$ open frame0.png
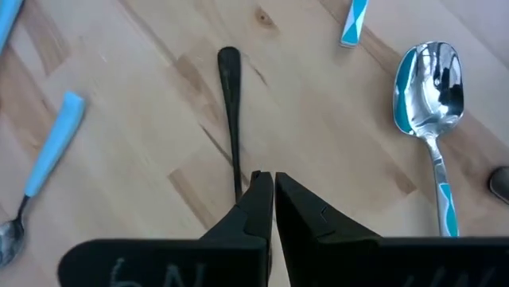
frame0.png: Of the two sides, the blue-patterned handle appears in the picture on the left.
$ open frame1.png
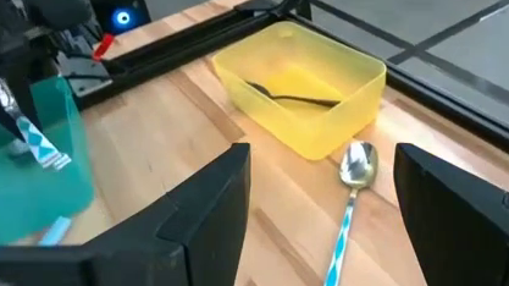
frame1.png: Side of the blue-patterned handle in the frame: right.
